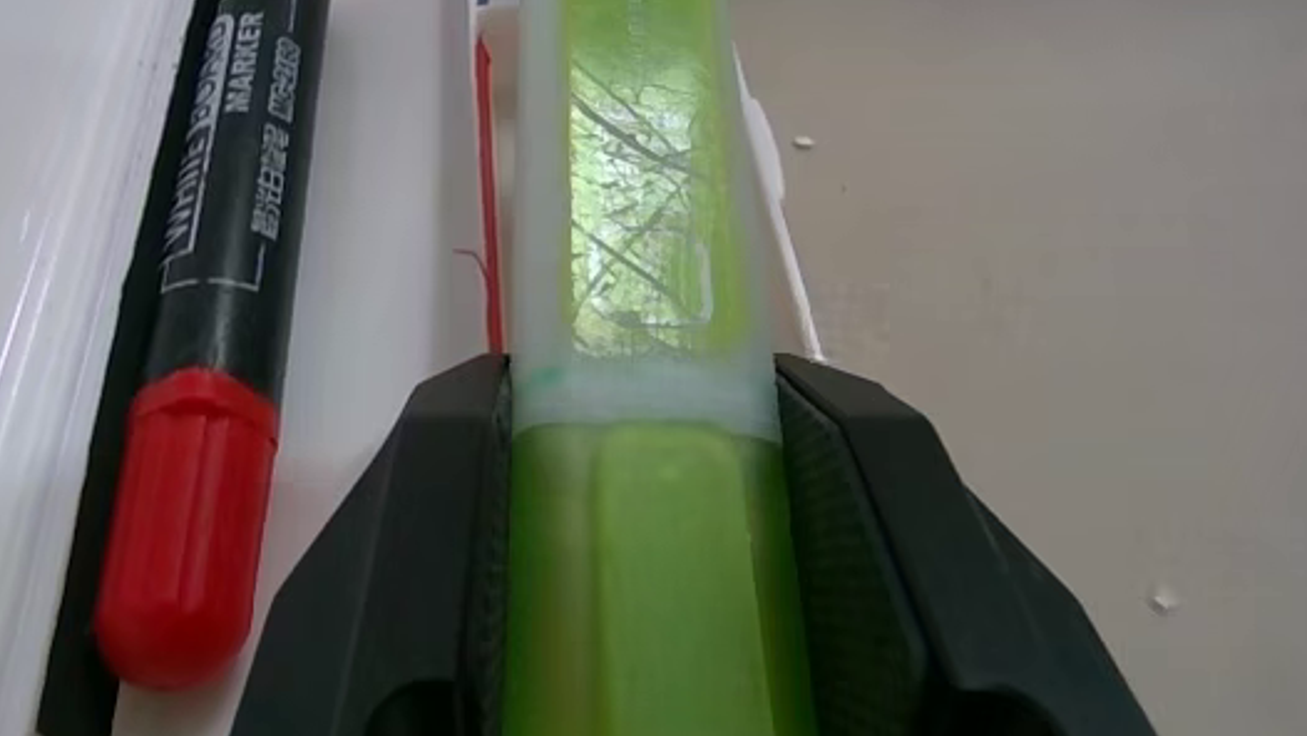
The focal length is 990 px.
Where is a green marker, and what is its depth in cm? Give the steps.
Location: (637, 247)
Opposite edges: (513, 375), (774, 375)
Apparent span = 774 - 513 = 261 px
Actual span: about 2.6 cm
Depth = focal length * actual span / apparent span = 990 * 2.6 / 261 = 9.9 cm
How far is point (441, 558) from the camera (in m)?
0.07
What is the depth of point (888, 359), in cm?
13.3
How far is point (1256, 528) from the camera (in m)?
0.12
